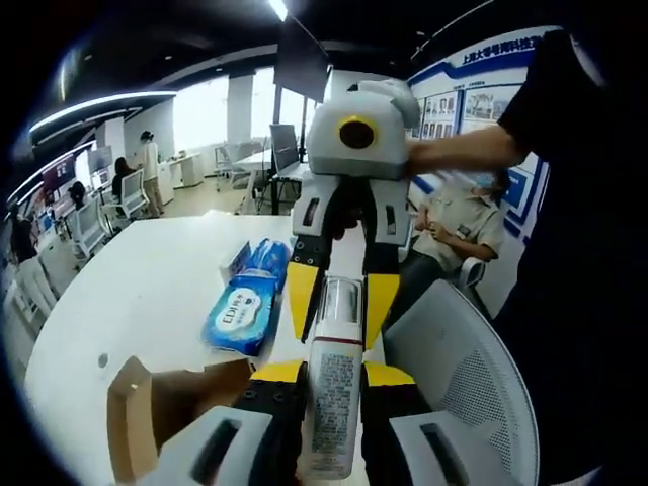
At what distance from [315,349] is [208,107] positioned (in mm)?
4877

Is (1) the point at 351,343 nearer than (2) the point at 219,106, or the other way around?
(1) the point at 351,343

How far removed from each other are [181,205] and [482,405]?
12.292 ft

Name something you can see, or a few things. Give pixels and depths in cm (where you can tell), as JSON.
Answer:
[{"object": "white bottle", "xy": [332, 400], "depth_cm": 8.5}, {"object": "table", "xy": [132, 273]}, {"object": "grey mesh chair", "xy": [461, 391]}, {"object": "person", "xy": [456, 218], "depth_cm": 100.1}]

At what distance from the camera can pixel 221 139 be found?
3352 mm

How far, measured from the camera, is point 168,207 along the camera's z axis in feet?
8.621

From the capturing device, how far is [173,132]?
9.445 ft

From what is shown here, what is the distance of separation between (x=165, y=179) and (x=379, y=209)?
4024 mm

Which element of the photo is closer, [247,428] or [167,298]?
[247,428]

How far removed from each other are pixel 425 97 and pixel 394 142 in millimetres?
3271

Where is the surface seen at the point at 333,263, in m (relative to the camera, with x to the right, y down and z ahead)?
(0.001, 0.002, 0.551)

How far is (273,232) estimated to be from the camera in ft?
2.175

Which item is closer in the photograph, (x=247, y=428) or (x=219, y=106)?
(x=247, y=428)

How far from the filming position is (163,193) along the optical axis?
102.24 inches

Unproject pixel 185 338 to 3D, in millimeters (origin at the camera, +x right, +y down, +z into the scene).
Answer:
(-284, 145, 321)

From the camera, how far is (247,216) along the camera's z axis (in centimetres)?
73.9

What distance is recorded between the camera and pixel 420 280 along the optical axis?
0.913 metres

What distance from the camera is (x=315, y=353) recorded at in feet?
0.343
